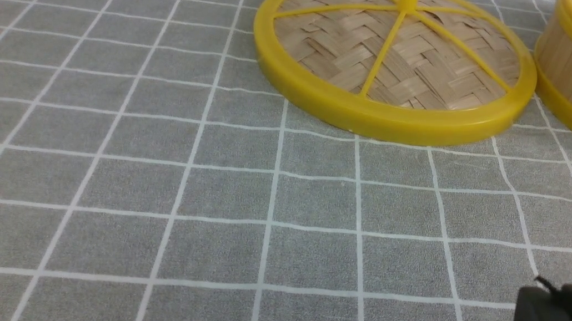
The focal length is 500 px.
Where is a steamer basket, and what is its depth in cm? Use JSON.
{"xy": [400, 64], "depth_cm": 33.3}
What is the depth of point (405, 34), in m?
0.350
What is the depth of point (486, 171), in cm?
31.4
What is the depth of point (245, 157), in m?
0.287
